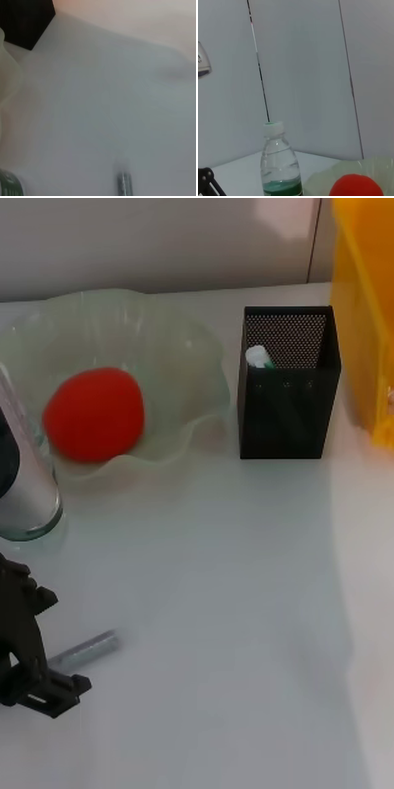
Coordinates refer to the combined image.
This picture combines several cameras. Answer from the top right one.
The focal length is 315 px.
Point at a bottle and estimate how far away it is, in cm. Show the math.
Location: (279, 173)
Edge pixels: (260, 166), (297, 161)
Size in the image = √((297 − 260)² + (166 − 161)²) = 37 px
True size ≈ 5.7 cm
Depth = focal length × true size / size in the image = 315 × 5.7 / 37 = 48.5 cm
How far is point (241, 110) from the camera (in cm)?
101.7
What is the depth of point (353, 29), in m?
0.733
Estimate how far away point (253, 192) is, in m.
0.701
